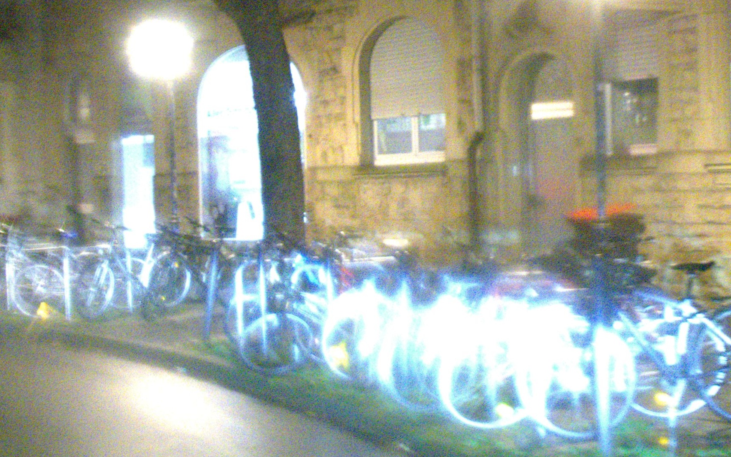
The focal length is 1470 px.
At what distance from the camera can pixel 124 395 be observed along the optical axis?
11660 mm

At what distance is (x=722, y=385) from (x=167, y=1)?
17759mm

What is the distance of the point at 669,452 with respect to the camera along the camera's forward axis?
8.88 metres

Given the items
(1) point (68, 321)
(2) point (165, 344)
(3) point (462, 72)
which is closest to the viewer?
(2) point (165, 344)

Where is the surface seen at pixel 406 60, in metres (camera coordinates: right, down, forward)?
(0.57, -2.34, 20.60)

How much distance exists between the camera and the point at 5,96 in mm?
28250

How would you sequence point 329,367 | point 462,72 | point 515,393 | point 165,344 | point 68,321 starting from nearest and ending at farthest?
point 515,393 → point 329,367 → point 165,344 → point 68,321 → point 462,72

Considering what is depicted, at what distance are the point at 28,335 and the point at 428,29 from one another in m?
6.81

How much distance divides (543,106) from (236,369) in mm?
6923

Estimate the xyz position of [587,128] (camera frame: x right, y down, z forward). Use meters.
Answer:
(2.61, -1.17, 17.31)

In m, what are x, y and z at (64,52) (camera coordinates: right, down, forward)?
(-5.49, -3.20, 26.88)

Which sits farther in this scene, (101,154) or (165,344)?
(101,154)

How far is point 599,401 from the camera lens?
28.3 feet

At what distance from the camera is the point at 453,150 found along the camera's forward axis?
19799mm

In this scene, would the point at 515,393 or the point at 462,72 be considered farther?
the point at 462,72

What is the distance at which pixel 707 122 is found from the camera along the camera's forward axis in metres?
15.5

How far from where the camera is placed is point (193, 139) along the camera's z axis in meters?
24.5

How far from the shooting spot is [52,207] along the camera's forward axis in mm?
27314

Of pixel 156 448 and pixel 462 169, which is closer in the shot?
pixel 156 448

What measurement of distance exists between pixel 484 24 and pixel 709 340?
10.5 m

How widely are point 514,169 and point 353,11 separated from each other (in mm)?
4213

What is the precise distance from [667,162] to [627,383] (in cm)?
757

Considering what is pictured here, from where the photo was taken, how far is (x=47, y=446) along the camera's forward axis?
9139 mm
